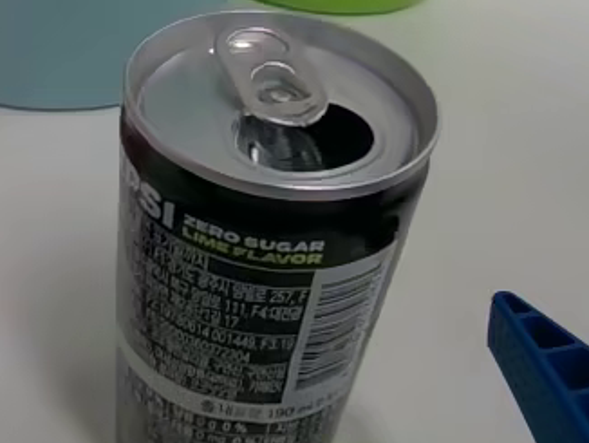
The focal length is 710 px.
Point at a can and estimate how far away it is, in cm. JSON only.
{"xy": [275, 261], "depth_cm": 10.5}
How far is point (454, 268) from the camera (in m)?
0.23
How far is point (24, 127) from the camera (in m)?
0.27
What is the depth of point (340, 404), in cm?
14.1
